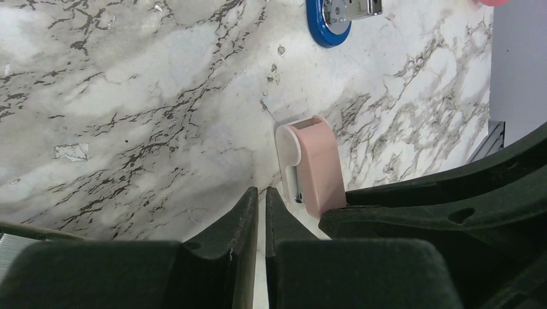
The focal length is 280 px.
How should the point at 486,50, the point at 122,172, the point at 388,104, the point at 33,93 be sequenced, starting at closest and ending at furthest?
the point at 33,93
the point at 122,172
the point at 388,104
the point at 486,50

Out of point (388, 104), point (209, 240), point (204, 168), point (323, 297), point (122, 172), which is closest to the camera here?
point (323, 297)

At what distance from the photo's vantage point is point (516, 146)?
120mm

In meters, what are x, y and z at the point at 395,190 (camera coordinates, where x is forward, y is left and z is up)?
(0.155, -0.067, -0.018)

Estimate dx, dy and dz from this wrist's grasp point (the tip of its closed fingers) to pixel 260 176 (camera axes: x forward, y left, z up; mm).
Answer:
(31, 2, 7)

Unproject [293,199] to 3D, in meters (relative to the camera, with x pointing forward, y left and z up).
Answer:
(0.188, -0.012, -0.028)

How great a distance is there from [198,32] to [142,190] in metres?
0.08

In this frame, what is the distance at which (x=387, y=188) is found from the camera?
16.0cm

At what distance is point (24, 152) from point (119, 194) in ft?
0.13

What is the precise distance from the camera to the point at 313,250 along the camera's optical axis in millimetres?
33

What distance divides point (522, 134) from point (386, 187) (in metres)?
0.47

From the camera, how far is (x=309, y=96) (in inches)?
7.58

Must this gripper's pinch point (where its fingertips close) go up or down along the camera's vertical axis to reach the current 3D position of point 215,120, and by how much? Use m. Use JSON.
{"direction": "up", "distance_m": 0.039}

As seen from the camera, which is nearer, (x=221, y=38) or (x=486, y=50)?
(x=221, y=38)

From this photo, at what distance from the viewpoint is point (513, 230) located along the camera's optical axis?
3.58 inches

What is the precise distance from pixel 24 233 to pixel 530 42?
564mm

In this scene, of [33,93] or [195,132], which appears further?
[195,132]

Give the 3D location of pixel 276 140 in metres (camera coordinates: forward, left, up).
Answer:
(0.178, 0.000, 0.011)

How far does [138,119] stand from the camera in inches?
5.04

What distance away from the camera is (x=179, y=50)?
0.13m

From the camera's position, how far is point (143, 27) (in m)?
0.12

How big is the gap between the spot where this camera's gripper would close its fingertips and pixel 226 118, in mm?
46

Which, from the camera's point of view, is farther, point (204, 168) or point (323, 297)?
point (204, 168)

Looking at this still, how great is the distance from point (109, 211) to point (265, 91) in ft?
0.34

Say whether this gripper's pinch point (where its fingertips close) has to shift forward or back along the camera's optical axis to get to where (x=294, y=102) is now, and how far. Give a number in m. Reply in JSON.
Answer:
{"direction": "forward", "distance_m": 0.036}

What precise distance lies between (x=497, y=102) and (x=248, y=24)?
19.38 inches

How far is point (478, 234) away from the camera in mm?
98
